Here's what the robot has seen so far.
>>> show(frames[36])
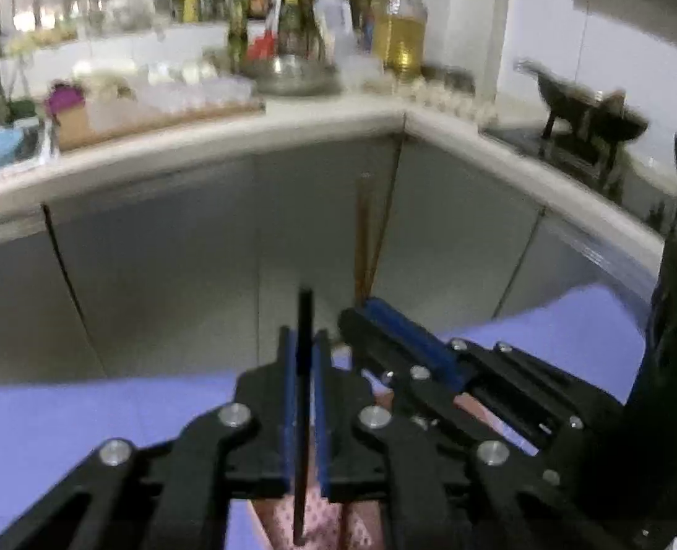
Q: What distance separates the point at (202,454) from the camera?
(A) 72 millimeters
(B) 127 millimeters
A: (A)
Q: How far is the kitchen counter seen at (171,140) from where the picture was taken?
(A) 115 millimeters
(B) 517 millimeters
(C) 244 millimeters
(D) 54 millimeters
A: (B)
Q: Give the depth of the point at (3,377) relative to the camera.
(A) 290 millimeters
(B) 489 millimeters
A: (B)
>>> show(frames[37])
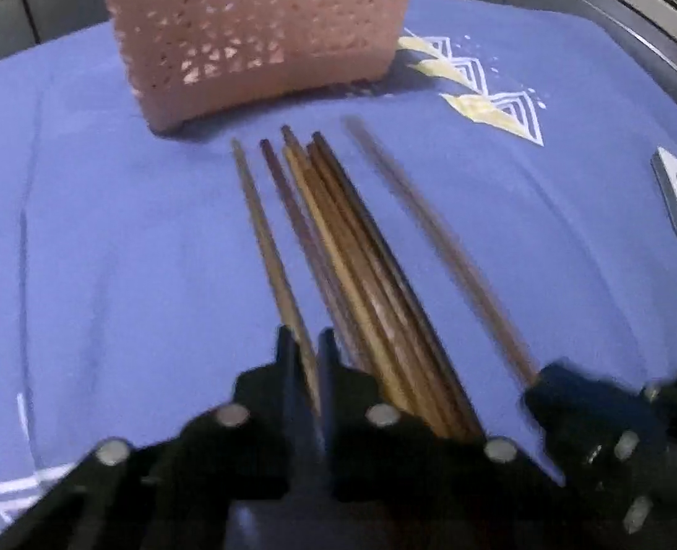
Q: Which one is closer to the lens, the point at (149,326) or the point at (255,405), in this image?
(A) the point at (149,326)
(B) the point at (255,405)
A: (B)
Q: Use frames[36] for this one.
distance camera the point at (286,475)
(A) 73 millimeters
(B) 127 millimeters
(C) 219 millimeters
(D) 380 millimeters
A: (A)
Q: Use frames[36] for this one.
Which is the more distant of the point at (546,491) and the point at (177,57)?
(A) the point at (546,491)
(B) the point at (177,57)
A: (B)
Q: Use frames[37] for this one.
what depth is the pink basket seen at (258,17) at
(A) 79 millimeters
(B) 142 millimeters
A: (B)
